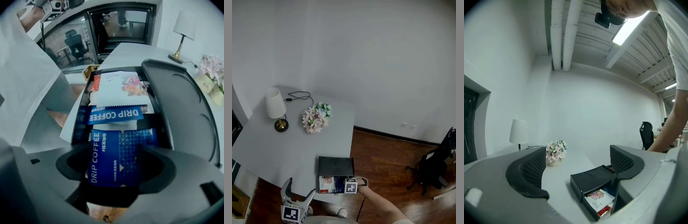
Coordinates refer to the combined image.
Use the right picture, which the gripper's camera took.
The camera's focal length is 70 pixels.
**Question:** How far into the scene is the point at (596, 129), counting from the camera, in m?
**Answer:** Around 1.304 m.

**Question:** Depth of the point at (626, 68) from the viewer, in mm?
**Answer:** The depth is 1594 mm.

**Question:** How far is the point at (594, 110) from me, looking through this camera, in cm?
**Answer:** It's about 135.8 cm away.

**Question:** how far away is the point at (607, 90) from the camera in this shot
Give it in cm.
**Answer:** The point at (607, 90) sits about 149.2 cm away.

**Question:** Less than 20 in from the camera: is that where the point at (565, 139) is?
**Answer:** No

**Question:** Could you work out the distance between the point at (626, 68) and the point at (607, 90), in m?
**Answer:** Around 1.221 m.

